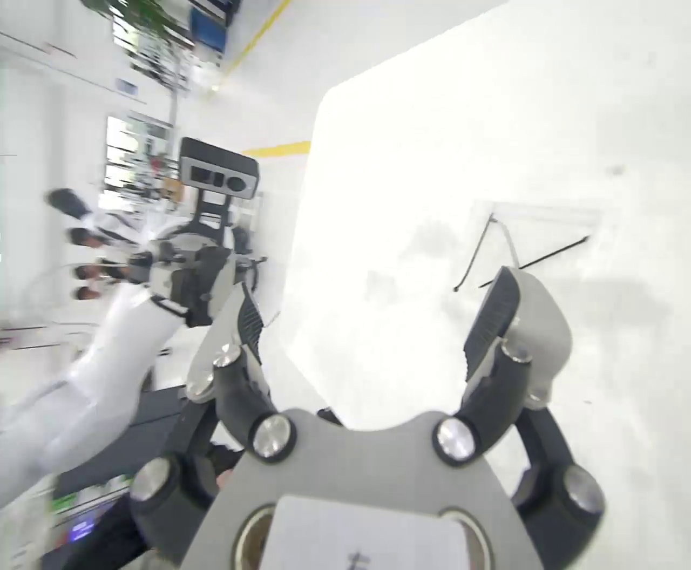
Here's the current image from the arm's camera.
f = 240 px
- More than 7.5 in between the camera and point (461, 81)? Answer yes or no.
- Yes
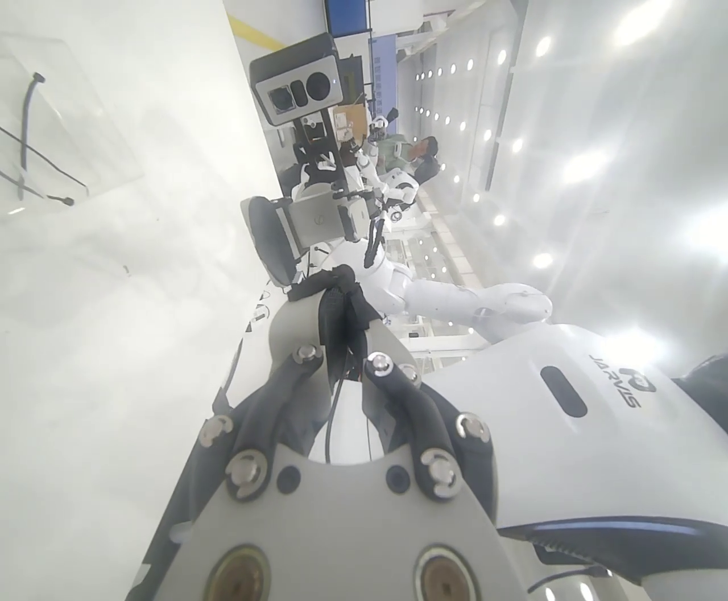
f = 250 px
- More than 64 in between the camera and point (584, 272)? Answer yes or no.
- Yes
